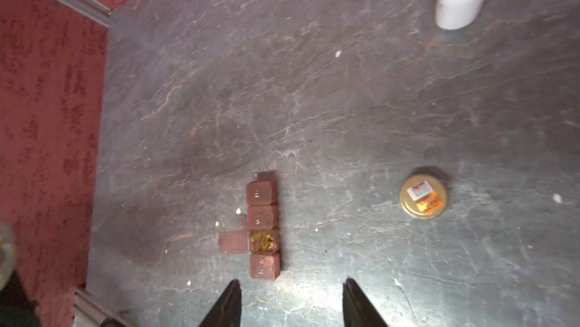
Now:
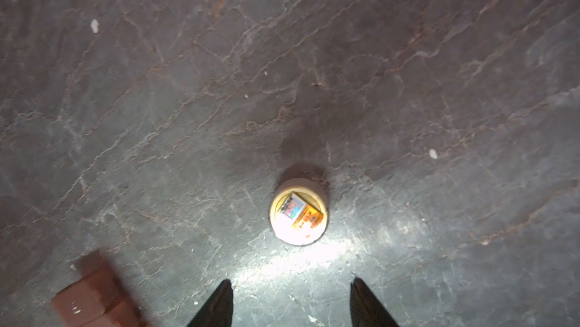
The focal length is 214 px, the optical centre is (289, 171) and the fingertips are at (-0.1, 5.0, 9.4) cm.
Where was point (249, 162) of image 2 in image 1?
[397, 153]
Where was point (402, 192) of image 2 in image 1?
[516, 217]
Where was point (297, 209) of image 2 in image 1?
[424, 191]
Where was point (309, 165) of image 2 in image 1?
[441, 170]
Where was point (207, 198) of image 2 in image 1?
[357, 166]
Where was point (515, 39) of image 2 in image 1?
out of view
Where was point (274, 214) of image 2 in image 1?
[405, 189]
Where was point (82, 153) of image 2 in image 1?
[295, 115]
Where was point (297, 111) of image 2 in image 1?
[447, 132]
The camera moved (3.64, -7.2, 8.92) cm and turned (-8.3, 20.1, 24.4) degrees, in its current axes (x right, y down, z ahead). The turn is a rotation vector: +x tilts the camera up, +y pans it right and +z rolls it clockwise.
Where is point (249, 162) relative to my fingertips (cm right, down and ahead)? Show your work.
Same point in image 1: (397, 153)
Lens distortion: small
Without the rotation = (397, 153) rotated by (8.3, -20.1, -24.4) degrees = (296, 99)
Shift in y = 99 − 162 = -63 px
Pixels from centre = 99 − 171 = -72 px
Depth = (focal length × move down − pixels from centre × move ahead) ÷ shift = (214 × (-7.2) − (-72) × 8.92) ÷ (-63) = (-1540.8 − (-642.24)) ÷ (-63) = -898.56 ÷ (-63) = 14.3 cm
Right of the camera = (x − centre x) × depth ÷ focal length = (249 − 289) × 14.3 ÷ 214 = -2.7 cm
Down from the camera = (y − centre y) × depth ÷ focal length = (162 − 171) × 14.3 ÷ 214 = -0.6 cm
Offset = (right, down, depth) − fingertips = (-2.7, -0.6, 14.3) − (-0.1, 5.0, 9.4) = (-2.6, -5.6, 4.9) cm
Between the fingers? no
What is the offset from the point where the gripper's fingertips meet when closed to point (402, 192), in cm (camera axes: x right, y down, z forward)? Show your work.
Same point in image 1: (516, 217)
Lens distortion: small
Without the rotation = (516, 217) rotated by (8.3, -20.1, -24.4) degrees = (392, 117)
Shift in y = 117 − 192 = -75 px
Pixels from centre = 117 − 171 = -54 px
Depth = (focal length × move down − pixels from centre × move ahead) ÷ shift = (214 × (-7.2) − (-54) × 8.92) ÷ (-75) = (-1540.8 − (-481.68)) ÷ (-75) = -1059.12 ÷ (-75) = 14.1 cm
Right of the camera = (x − centre x) × depth ÷ focal length = (402 − 289) × 14.1 ÷ 214 = 7.4 cm
Down from the camera = (y − centre y) × depth ÷ focal length = (192 − 171) × 14.1 ÷ 214 = 1.4 cm
Offset = (right, down, depth) − fingertips = (7.4, 1.4, 14.1) − (-0.1, 5.0, 9.4) = (7.5, -3.6, 4.7) cm
Between the fingers? no
